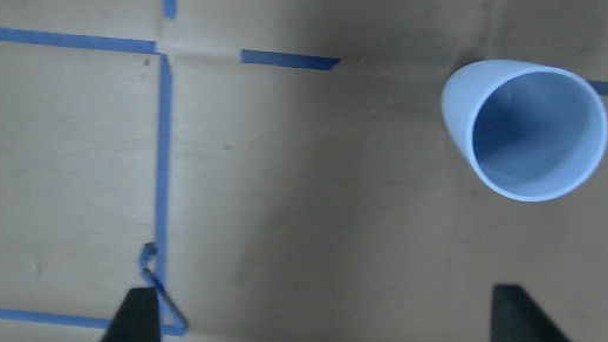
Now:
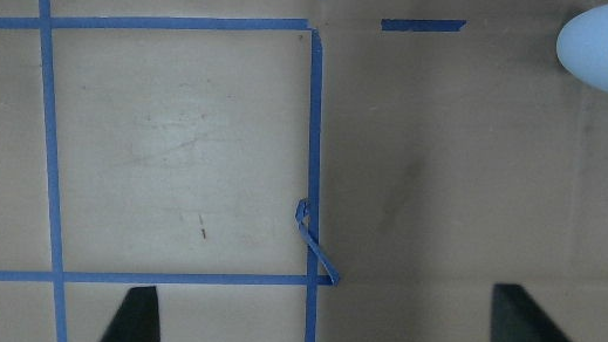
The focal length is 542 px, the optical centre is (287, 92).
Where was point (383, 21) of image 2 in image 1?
[243, 52]
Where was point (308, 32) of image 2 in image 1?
[156, 56]
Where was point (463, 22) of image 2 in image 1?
[336, 61]
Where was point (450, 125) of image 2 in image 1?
[316, 176]
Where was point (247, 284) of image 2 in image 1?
[86, 326]
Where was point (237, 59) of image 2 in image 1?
[75, 81]
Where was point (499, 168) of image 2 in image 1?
[370, 227]
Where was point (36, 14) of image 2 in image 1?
out of view
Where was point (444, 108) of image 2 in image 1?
[310, 156]
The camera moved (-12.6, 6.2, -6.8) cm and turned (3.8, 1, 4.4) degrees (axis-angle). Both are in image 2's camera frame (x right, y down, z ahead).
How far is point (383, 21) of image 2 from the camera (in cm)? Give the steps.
Same point in image 1: (243, 52)
Lens distortion: small
Without the rotation = (243, 52) rotated by (-3.8, -1, -4.4) degrees = (232, 92)
Shift in x = 232 − 383 = -151 px
Pixels from centre = 232 − 287 = -55 px
Depth = (focal length × move right − pixels from centre × move ahead) ÷ shift = (542 × (-12.6) − (-55) × (-6.8)) ÷ (-151) = (-6829.2 − 374) ÷ (-151) = -7203.2 ÷ (-151) = 47.7 cm
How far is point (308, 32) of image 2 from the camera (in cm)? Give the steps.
Same point in image 1: (156, 56)
Lens distortion: small
Without the rotation = (156, 56) rotated by (-3.8, -1, -4.4) degrees = (145, 102)
Shift in x = 145 − 308 = -163 px
Pixels from centre = 145 − 287 = -142 px
Depth = (focal length × move right − pixels from centre × move ahead) ÷ shift = (542 × (-12.6) − (-142) × (-6.8)) ÷ (-163) = (-6829.2 − 965.6) ÷ (-163) = -7794.8 ÷ (-163) = 47.8 cm
